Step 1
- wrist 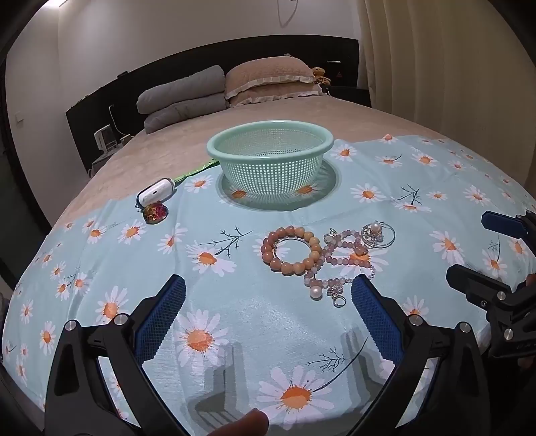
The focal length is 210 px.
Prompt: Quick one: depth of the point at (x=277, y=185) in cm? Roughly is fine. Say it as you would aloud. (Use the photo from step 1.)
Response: Twenty-nine centimetres

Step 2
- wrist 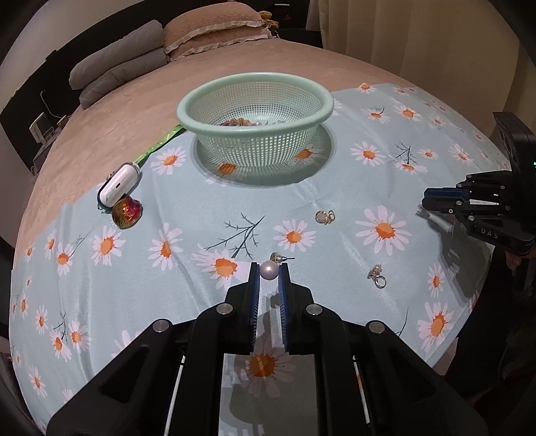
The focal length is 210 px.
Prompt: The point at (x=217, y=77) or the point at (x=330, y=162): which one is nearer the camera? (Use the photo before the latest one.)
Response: The point at (x=330, y=162)

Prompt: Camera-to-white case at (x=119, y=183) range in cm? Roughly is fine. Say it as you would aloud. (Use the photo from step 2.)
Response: Twenty-four centimetres

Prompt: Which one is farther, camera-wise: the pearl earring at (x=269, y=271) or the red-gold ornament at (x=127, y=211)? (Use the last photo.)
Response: The red-gold ornament

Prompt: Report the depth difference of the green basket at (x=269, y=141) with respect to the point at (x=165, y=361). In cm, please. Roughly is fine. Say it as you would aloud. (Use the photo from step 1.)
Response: Twenty-eight centimetres

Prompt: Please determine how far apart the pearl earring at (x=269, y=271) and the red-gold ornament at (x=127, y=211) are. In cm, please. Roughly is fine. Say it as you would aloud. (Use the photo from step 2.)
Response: Twenty-two centimetres

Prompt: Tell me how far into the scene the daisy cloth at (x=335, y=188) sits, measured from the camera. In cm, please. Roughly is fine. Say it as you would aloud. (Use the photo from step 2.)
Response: Twenty-four centimetres

